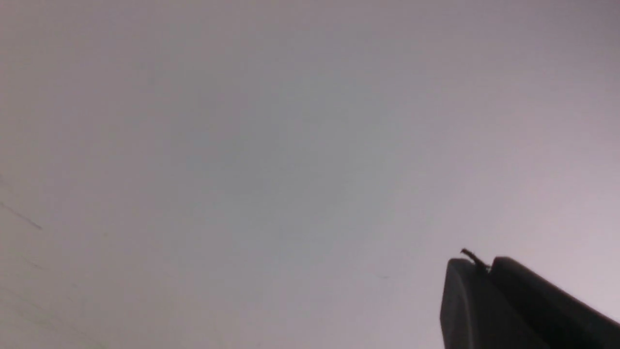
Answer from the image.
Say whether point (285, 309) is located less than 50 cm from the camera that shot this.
no
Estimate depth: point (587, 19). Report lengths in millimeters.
Estimated at 571 mm.
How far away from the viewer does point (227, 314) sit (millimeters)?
Roughly 643 mm from the viewpoint.
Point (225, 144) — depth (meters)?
0.561 m, roughly.
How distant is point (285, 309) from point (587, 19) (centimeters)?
roughly 57.2 cm
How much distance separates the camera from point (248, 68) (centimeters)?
Point (248, 68) sits about 53.3 cm away.
